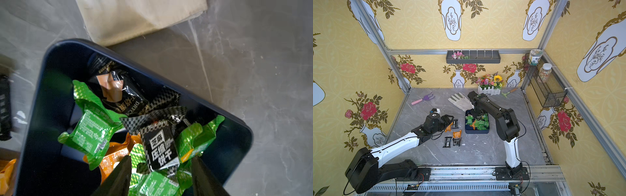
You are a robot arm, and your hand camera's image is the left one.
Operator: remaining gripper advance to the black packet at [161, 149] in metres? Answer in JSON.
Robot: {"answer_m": 0.017}
